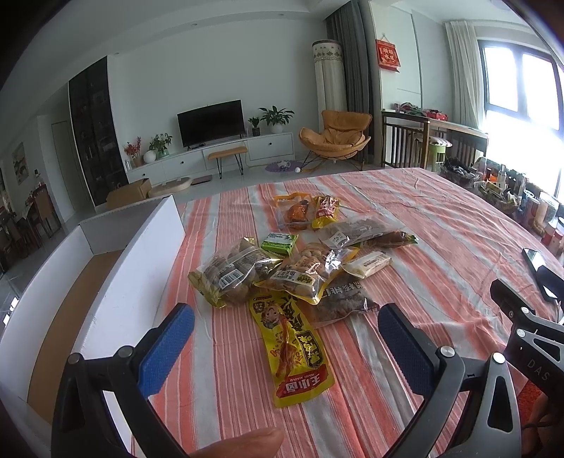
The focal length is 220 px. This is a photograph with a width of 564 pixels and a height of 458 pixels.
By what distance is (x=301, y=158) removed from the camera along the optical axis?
2.804 metres

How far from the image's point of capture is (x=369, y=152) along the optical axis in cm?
241.4

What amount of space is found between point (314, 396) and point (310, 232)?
29.8 centimetres

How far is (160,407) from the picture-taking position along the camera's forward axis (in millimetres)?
157

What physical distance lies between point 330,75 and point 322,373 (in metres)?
2.995

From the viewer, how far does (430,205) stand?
46.2cm

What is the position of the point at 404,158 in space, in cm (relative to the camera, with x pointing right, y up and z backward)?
(129.6, 91.7, -196.0)

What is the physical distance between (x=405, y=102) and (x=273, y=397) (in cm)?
301.6

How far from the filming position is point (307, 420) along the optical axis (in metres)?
0.152

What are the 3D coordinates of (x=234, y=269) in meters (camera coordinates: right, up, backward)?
(-0.065, -0.034, -0.274)

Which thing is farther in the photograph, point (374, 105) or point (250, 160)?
point (250, 160)

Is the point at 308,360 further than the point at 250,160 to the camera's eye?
No

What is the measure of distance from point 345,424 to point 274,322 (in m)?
0.144

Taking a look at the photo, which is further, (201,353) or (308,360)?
(201,353)

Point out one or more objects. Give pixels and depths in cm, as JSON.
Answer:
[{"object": "small green packet", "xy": [279, 243], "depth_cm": 37.1}, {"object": "long yellow packet", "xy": [291, 349], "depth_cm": 20.7}, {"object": "yellow-edged peanut bag", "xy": [305, 277], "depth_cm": 26.6}, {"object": "dark packet", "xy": [340, 299], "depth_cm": 25.2}, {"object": "white bar", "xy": [367, 264], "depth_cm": 28.3}, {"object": "white box", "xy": [116, 268], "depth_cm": 20.6}]

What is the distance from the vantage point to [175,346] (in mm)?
83

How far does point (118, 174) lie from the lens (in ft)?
7.746

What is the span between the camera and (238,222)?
1.552ft
